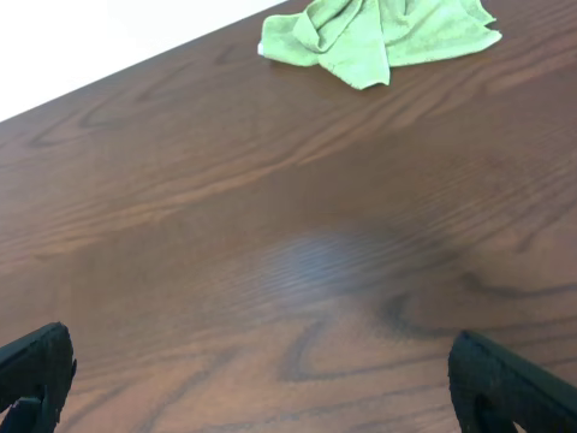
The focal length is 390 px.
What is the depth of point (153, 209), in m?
0.476
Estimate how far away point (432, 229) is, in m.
0.362
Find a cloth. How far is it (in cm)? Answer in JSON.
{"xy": [355, 36], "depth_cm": 48.8}
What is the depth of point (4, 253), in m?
0.512
